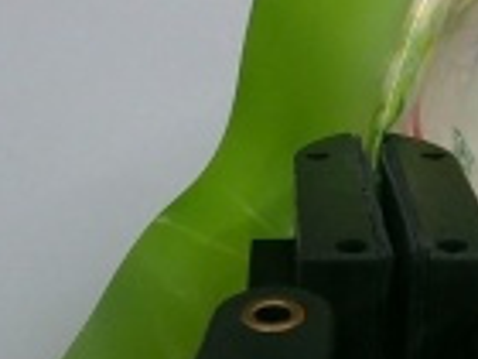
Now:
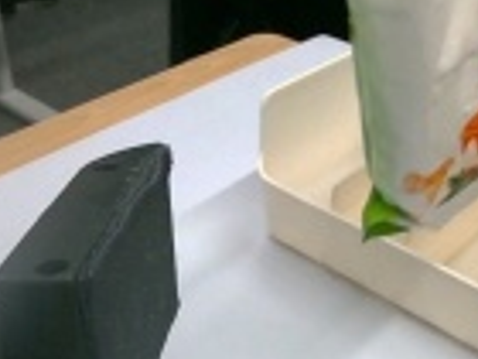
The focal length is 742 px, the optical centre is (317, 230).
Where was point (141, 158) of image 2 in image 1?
on the gripper
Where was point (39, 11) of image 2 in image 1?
out of view
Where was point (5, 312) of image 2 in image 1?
on the gripper
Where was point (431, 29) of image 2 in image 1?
out of view
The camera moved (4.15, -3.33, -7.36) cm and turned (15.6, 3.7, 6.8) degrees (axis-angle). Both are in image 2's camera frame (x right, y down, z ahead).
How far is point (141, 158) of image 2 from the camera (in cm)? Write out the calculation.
Match in image 1: it moves with the camera, so can't triangulate
Estimated depth ≈ 10.2 cm
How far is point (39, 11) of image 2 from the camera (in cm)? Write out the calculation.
Match in image 1: out of view, so can't triangulate
Estimated depth ≈ 244.4 cm
